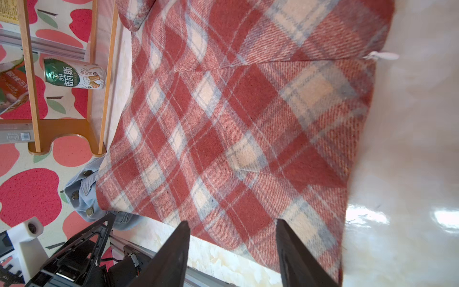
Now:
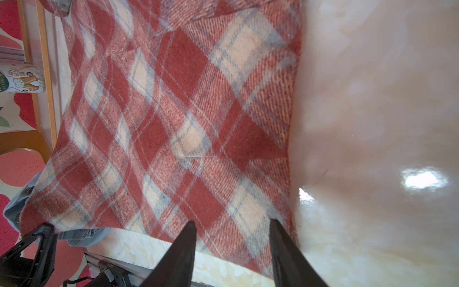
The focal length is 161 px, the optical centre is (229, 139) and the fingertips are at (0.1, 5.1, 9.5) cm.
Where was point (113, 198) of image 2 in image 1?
[154, 194]
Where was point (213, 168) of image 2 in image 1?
[267, 184]
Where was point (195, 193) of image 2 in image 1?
[244, 202]
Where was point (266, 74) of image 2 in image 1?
[338, 118]
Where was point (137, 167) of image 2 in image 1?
[190, 170]
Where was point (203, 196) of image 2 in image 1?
[252, 206]
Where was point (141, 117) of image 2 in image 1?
[198, 127]
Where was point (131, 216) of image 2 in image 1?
[169, 213]
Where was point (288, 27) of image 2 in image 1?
[363, 83]
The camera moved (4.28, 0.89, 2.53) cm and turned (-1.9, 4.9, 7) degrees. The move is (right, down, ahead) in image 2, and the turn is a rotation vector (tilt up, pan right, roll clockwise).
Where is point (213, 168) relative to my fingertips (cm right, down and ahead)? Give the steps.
In image 1: (267, 184)
Lens distortion: small
Corrected for the turn = (267, 184) rotated by (1.9, -4.9, -7) degrees = (257, 174)
Shift in x = 257 − 213 = 44 px
Pixels from centre = 257 − 229 = 28 px
Depth = (focal length × move right − pixels from centre × move ahead) ÷ shift = (161 × 4.28 − 28 × 2.53) ÷ 44 = (689.08 − 70.84) ÷ 44 = 618.24 ÷ 44 = 14.1 cm
Right of the camera ≈ -1.4 cm
Down from the camera ≈ 2.3 cm
From the fingertips = (right, down, depth) − fingertips = (-1.4, 2.3, 14.1) − (0.1, 5.1, 9.5) = (-1.5, -2.8, 4.6) cm
Between the fingers? no
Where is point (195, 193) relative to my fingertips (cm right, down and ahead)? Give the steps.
In image 1: (244, 202)
Lens distortion: small
Corrected for the turn = (244, 202) rotated by (1.9, -4.9, -7) degrees = (237, 194)
Shift in x = 237 − 195 = 42 px
Pixels from centre = 237 − 229 = 8 px
Depth = (focal length × move right − pixels from centre × move ahead) ÷ shift = (161 × 4.28 − 8 × 2.53) ÷ 42 = (689.08 − 20.24) ÷ 42 = 668.84 ÷ 42 = 15.9 cm
Right of the camera ≈ -3.4 cm
Down from the camera ≈ 5.0 cm
From the fingertips = (right, down, depth) − fingertips = (-3.4, 5.0, 15.9) − (0.1, 5.1, 9.5) = (-3.5, -0.1, 6.4) cm
Between the fingers? no
